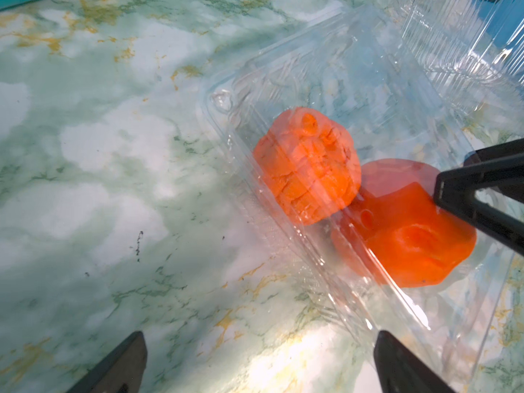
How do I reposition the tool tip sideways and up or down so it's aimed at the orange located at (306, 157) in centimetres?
Shift it 2.6cm to the right and 5.1cm up.
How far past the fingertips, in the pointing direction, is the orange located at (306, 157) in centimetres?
Roughly 6.2cm.
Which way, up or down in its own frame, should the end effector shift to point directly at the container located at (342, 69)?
It's up in the gripper's frame.
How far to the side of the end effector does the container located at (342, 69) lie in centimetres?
About 8.1cm to the right, I think.
